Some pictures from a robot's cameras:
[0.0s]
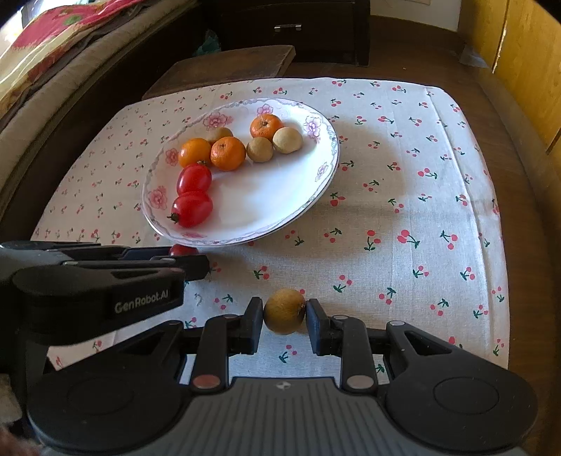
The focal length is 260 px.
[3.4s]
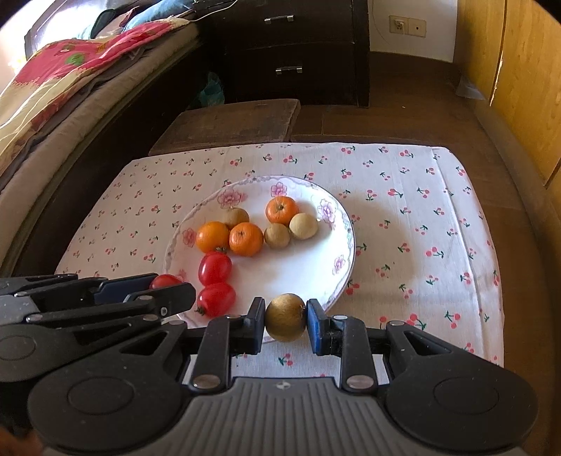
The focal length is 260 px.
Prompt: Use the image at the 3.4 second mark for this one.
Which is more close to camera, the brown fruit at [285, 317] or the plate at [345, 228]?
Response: The brown fruit

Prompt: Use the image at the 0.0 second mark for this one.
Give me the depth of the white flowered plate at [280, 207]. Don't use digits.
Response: Twenty-two centimetres

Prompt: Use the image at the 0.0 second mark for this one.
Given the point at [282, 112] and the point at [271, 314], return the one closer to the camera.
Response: The point at [271, 314]

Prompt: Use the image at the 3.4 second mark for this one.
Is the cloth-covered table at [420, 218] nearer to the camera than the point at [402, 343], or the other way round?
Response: The point at [402, 343]

